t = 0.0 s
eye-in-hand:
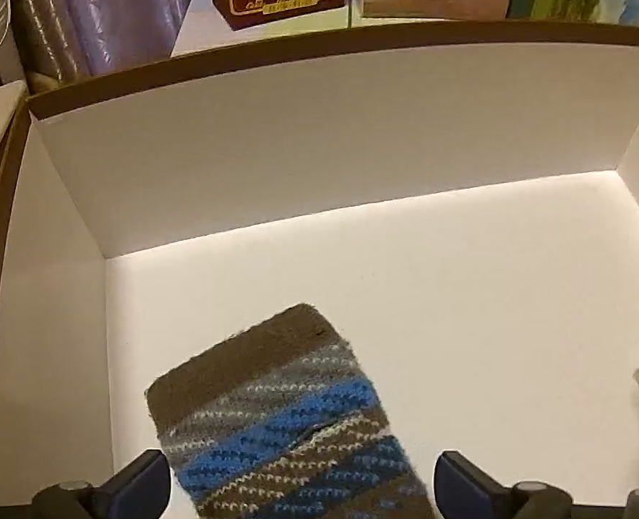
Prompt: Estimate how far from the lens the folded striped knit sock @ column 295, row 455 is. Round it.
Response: 20 cm

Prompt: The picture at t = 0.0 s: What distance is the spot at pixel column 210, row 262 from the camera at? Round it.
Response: 29 cm

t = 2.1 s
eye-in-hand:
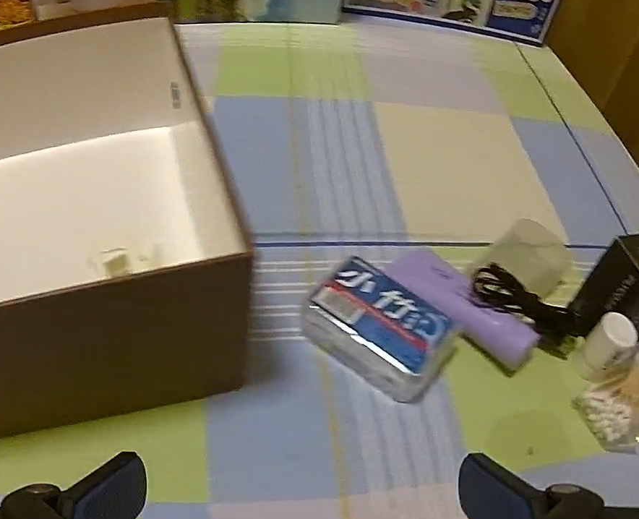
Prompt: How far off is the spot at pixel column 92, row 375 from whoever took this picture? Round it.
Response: 23 cm

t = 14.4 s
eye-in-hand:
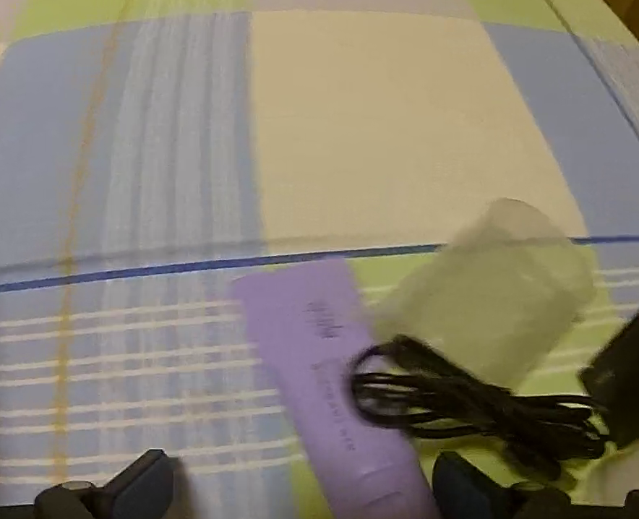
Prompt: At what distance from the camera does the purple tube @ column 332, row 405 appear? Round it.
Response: 16 cm

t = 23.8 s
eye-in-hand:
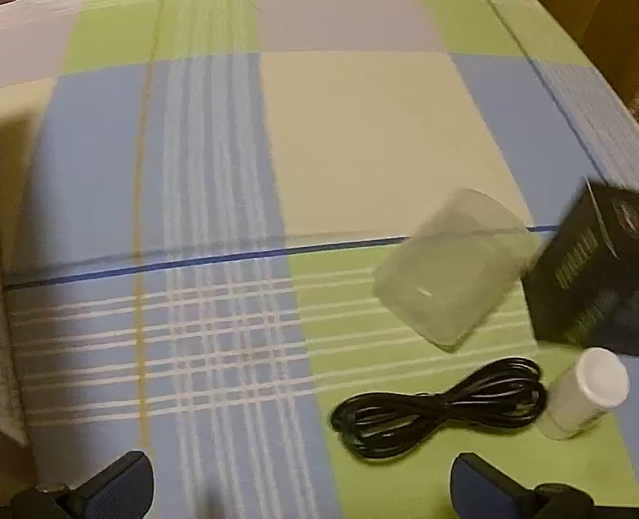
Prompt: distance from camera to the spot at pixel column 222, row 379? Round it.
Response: 23 cm

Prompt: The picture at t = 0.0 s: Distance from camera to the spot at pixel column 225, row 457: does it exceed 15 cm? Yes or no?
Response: yes

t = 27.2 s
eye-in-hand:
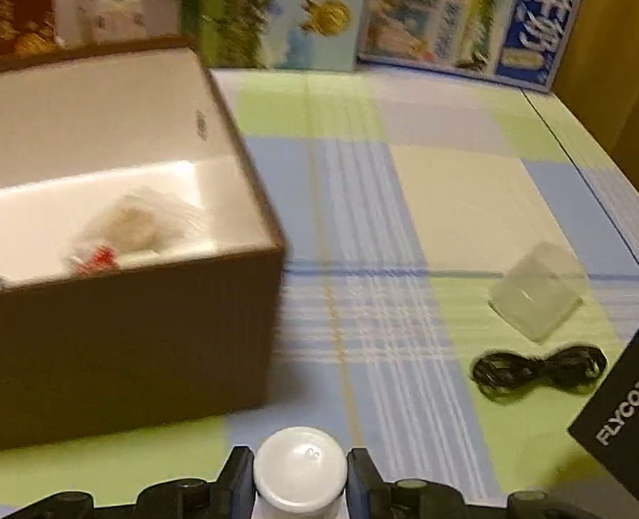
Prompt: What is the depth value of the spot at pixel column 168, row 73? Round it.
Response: 38 cm

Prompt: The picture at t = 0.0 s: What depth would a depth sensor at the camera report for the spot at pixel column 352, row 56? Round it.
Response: 22 cm

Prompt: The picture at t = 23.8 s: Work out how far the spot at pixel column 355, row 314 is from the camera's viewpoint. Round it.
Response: 25 cm

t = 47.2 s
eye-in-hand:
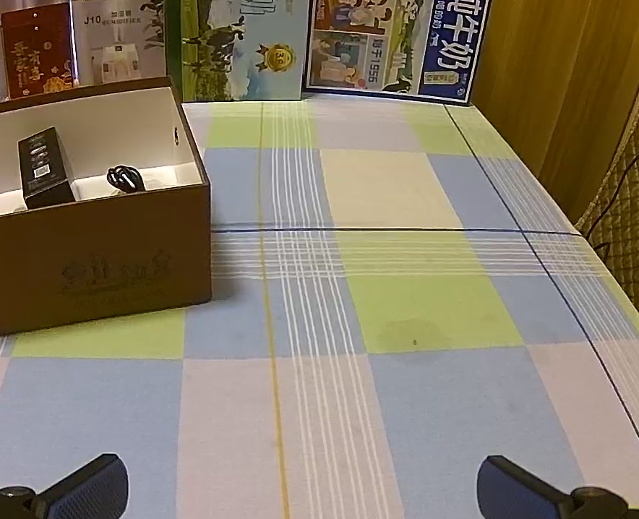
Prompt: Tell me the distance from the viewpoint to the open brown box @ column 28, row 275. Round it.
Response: 37 cm

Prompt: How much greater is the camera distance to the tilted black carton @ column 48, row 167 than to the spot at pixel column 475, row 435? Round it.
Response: 8 cm

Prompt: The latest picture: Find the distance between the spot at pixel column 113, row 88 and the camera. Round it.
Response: 54 cm

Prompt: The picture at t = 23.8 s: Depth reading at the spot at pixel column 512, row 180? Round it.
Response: 32 cm

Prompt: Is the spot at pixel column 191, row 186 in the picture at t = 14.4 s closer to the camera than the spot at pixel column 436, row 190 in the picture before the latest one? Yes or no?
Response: yes

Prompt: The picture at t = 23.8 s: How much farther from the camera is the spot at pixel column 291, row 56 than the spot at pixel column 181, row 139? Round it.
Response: 6 cm

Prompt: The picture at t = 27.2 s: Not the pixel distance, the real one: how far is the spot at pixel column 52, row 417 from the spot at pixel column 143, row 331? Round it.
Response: 8 cm

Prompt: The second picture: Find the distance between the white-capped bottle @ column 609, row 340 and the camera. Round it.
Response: 30 cm

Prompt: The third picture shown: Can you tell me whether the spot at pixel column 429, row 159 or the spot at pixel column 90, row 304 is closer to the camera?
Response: the spot at pixel column 90, row 304

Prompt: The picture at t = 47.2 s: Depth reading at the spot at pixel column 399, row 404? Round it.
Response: 39 cm

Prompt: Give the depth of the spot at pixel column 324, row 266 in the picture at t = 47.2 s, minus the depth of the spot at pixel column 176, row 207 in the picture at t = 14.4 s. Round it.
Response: 30 cm

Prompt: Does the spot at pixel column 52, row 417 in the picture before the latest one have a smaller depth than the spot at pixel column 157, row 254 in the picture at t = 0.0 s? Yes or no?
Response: yes

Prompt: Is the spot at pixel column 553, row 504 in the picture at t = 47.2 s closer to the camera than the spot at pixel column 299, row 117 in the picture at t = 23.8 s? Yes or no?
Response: yes

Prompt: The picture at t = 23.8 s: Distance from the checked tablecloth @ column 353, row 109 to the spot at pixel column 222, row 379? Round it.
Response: 19 cm

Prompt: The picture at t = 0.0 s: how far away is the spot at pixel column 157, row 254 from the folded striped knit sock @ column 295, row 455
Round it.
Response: 14 cm

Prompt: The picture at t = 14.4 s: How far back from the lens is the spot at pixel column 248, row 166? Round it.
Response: 22 cm

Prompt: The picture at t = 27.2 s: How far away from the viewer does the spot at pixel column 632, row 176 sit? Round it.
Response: 95 cm

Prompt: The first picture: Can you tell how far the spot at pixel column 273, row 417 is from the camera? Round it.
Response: 21 cm

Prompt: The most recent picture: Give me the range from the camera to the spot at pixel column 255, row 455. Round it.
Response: 34 cm

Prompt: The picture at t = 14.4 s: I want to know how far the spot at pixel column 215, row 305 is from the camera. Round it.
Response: 19 cm

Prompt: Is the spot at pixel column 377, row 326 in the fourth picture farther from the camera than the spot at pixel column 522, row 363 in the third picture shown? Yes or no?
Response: yes

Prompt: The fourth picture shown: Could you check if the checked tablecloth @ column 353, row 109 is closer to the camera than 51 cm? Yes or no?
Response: yes

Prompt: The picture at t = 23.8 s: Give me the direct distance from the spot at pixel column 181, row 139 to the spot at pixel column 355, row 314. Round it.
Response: 15 cm

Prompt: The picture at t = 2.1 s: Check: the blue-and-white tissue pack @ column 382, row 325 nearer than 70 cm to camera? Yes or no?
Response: yes

